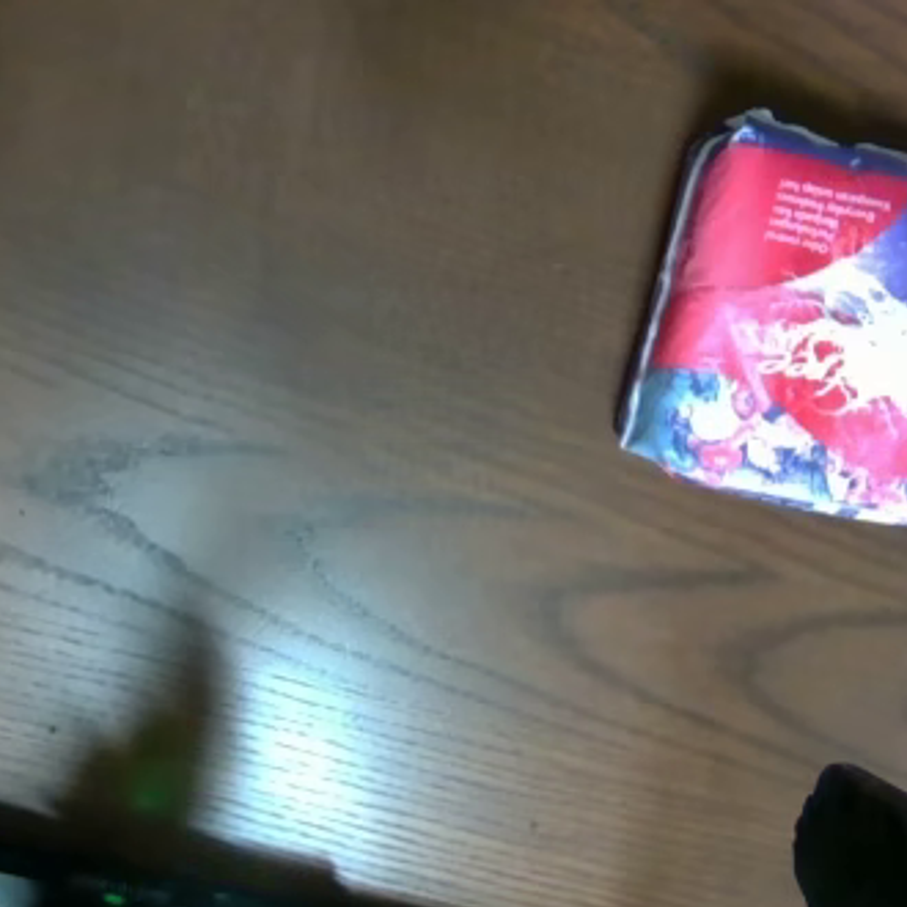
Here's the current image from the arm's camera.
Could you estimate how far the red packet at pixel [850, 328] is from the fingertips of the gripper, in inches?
11.1 in

